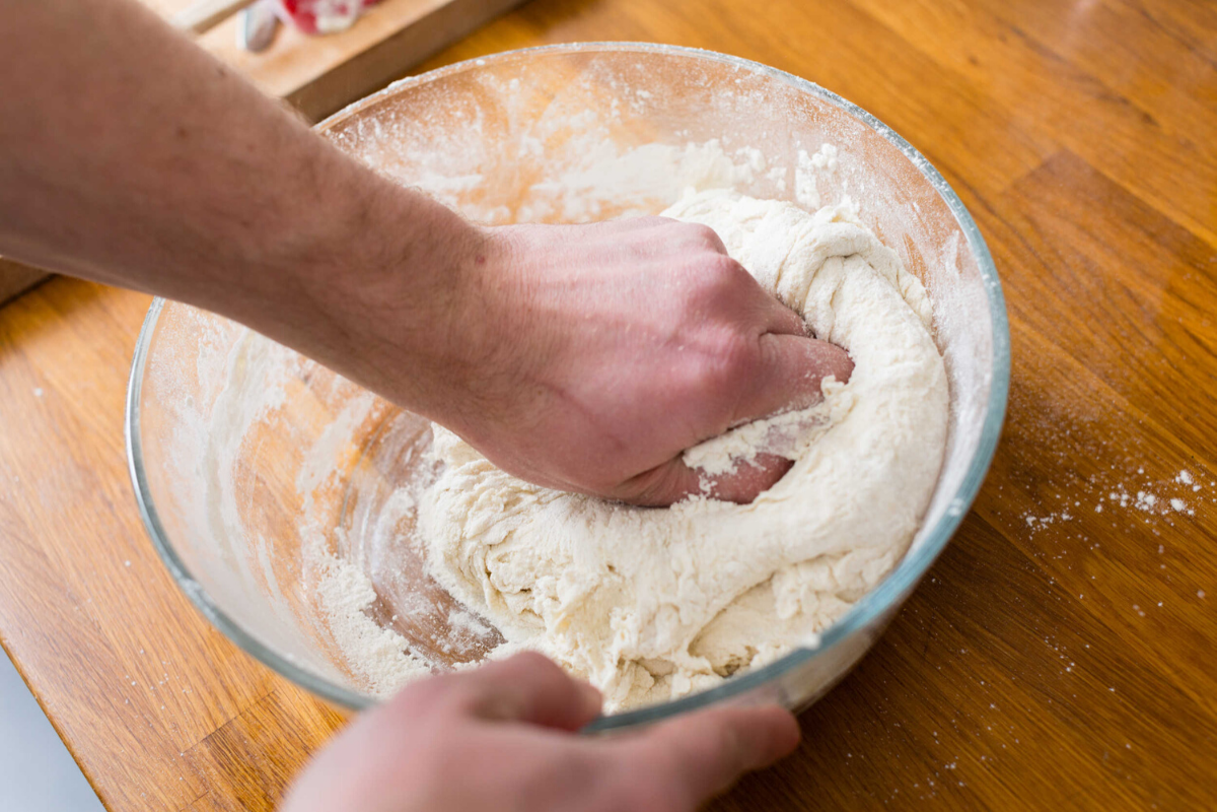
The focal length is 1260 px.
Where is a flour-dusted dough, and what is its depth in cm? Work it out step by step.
Position in the image: (710, 548)
Opposite edges: (505, 647), (929, 322)
Size in the image = sqrt((929 - 505)^2 + (647 - 322)^2) = 534 px
Actual size ≈ 15.3 cm
Depth = focal length * actual size / size in the image = 1260 * 15.3 / 534 = 36.1 cm
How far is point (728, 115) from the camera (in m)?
0.438
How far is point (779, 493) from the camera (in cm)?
35.3
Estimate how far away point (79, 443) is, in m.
0.447
